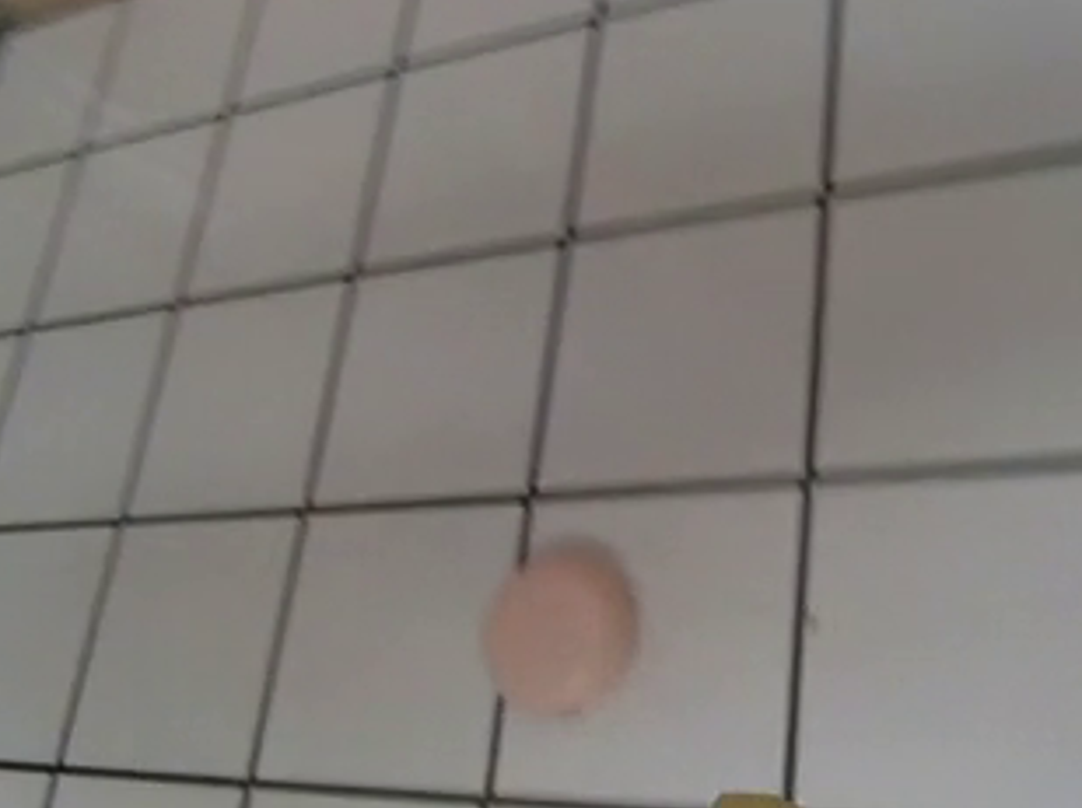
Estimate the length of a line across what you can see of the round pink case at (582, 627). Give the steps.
Real span ≈ 5.0 cm
Edge pixels: (484, 627), (642, 627)
Apparent span = 642 - 484 = 158 px
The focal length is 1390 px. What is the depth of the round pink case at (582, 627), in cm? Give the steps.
Depth = focal length × real span / apparent span = 1390 × 5.0 / 158 = 44.0 cm
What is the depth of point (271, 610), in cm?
50.8
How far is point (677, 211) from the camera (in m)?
0.488
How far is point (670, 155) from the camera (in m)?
0.500
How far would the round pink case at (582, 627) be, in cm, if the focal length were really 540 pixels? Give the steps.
Depth = focal length × real span / apparent span = 540 × 5.0 / 158 = 17.1 cm
